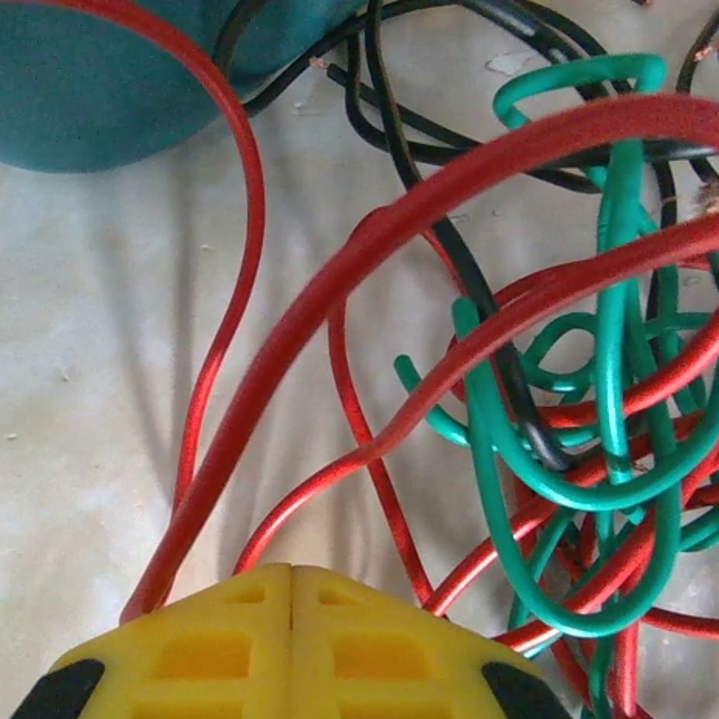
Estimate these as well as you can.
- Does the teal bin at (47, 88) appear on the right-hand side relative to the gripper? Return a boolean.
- False
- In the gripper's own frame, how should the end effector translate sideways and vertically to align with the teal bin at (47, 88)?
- 44 mm left, then 71 mm up
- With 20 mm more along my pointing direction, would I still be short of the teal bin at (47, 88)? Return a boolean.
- True
